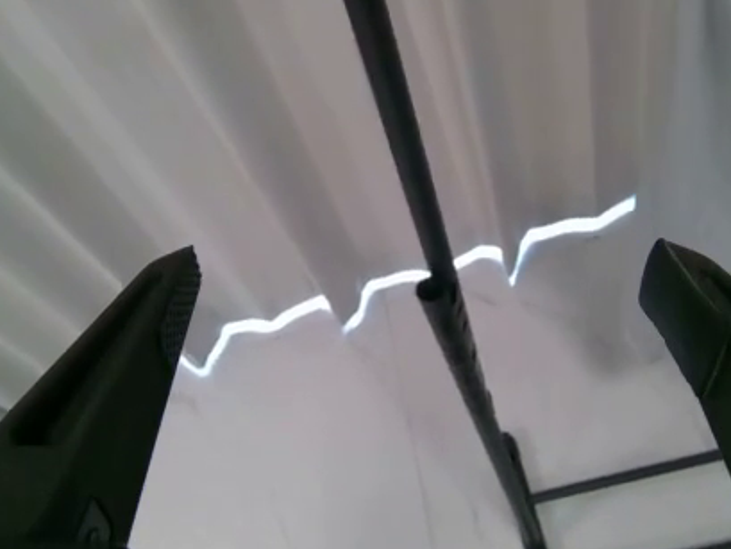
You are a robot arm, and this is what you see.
### Tell me how far into the scene the surface at 231,322 sits, measured from the camera.
1.51 m

### Depth-wise, which is further back, the surface at 631,127 or the surface at 184,397?
The surface at 184,397

### Can you tell how far the surface at 535,50 is from the camera?
1.05 m

